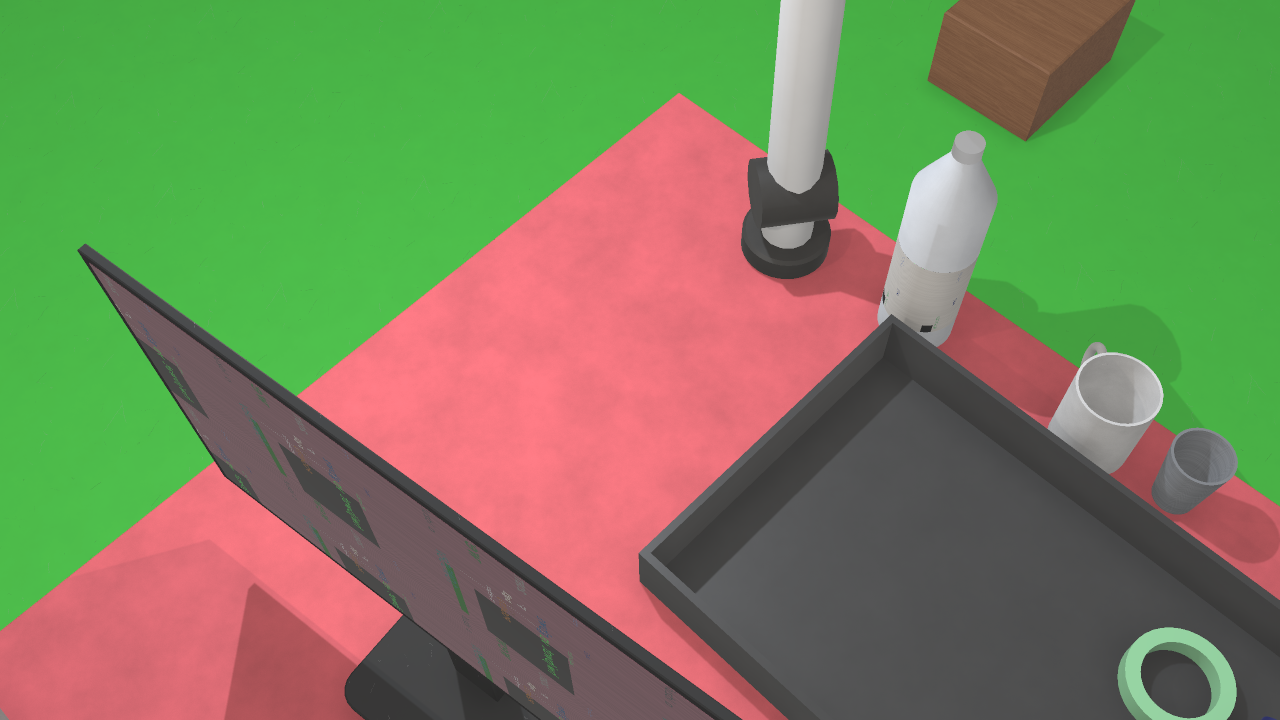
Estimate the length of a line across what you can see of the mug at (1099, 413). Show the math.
Real size ≈ 11.4 cm
Edge pixels: (1076, 449), (1137, 359)
Size in pixels = √((1137 − 1076)² + (449 − 359)²) = 109 px
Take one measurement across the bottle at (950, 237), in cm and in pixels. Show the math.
Real size ≈ 8.5 cm
Edge pixels: (902, 220), (980, 248)
Size in pixels = √((980 − 902)² + (248 − 220)²) = 83 px
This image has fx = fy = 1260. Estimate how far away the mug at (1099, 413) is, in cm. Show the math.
Depth = focal length × real size / size in pixels = 1260 × 11.4 / 109 = 131.8 cm
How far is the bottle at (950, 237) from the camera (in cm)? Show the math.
Depth = focal length × real size / size in pixels = 1260 × 8.5 / 83 = 129.0 cm
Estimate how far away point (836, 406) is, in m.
1.428
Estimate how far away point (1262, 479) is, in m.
2.323
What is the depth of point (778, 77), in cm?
130.6
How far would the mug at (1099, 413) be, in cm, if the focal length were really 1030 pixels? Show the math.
Depth = focal length × real size / size in pixels = 1030 × 11.4 / 109 = 107.7 cm
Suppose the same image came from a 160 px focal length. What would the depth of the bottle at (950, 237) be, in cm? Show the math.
Depth = focal length × real size / size in pixels = 160 × 8.5 / 83 = 16.4 cm
